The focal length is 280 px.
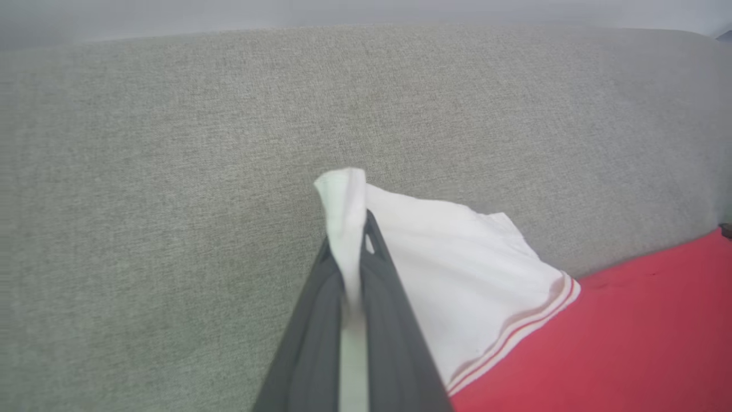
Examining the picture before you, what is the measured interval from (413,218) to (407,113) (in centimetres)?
8.3

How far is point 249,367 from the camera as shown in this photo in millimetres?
142

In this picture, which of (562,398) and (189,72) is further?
(189,72)

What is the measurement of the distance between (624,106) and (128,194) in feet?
1.343

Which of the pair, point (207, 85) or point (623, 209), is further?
point (623, 209)

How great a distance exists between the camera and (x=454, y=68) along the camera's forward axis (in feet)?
0.759

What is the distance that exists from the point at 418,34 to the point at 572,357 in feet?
0.862

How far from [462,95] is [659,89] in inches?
9.86

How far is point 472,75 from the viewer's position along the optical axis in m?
0.232

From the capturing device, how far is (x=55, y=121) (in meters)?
0.160

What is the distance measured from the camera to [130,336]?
135 mm

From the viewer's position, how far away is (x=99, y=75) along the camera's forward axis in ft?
0.577

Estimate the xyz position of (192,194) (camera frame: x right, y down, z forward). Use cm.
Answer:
(-9.9, -0.1, 16.0)

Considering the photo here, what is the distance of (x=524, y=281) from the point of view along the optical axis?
169mm

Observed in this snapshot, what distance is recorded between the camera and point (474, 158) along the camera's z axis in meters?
0.204

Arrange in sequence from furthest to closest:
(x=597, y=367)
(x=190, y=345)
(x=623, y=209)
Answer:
(x=623, y=209)
(x=597, y=367)
(x=190, y=345)

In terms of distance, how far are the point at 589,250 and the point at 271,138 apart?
0.790 feet

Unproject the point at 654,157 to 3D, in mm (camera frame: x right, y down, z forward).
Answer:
(270, -35, 248)

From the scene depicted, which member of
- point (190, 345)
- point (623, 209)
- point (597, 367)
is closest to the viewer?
point (190, 345)

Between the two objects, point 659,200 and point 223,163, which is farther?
point 659,200

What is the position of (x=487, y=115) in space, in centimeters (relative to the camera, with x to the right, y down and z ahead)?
(9.8, -6.3, 22.0)

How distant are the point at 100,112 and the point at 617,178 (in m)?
0.383

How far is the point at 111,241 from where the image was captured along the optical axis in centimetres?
14.6
